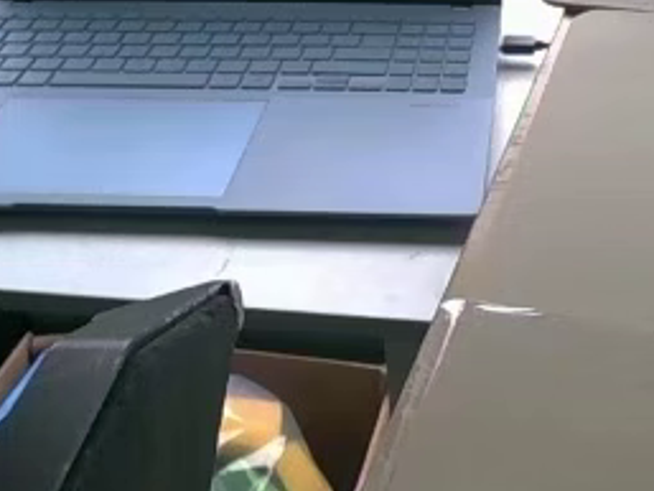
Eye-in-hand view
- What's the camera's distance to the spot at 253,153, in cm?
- About 48.5 cm.
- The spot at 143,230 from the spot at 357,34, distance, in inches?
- My estimate is 8.3 in.
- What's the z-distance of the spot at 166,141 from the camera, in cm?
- Roughly 50.1 cm.
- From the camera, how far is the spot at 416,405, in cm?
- The camera is 18.7 cm from the spot at 416,405.
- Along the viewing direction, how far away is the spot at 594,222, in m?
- 0.229 m from the camera.
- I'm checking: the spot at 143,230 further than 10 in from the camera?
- Yes
